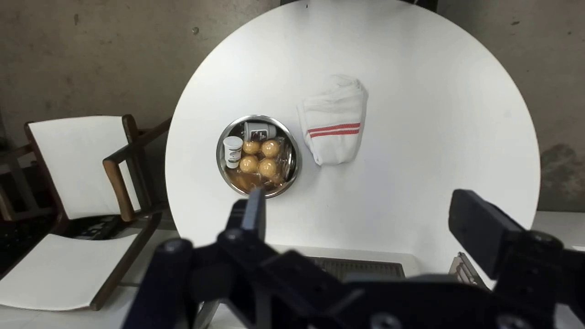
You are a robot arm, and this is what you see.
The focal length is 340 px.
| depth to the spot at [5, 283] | 122.2 centimetres |
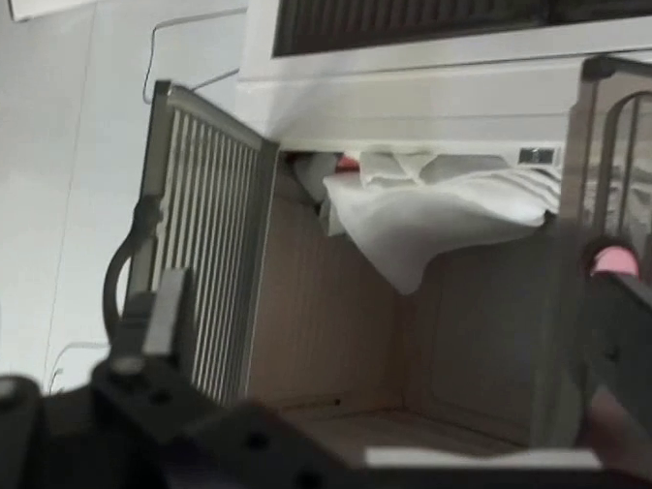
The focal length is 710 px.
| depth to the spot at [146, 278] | 35.4 centimetres |
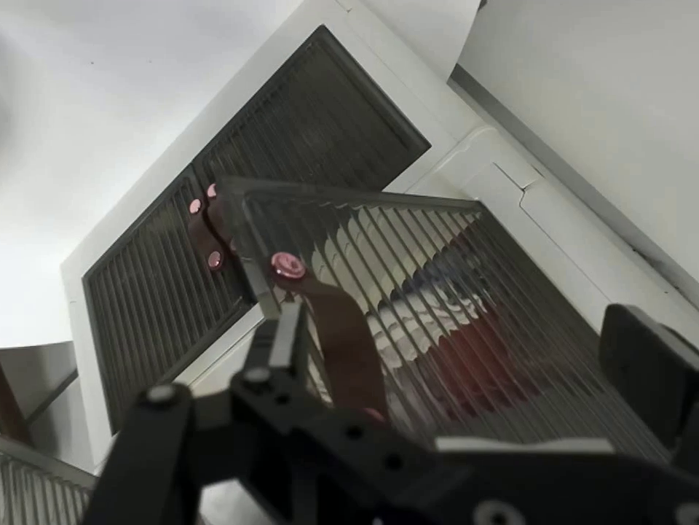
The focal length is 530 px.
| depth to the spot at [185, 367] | 46.6 centimetres |
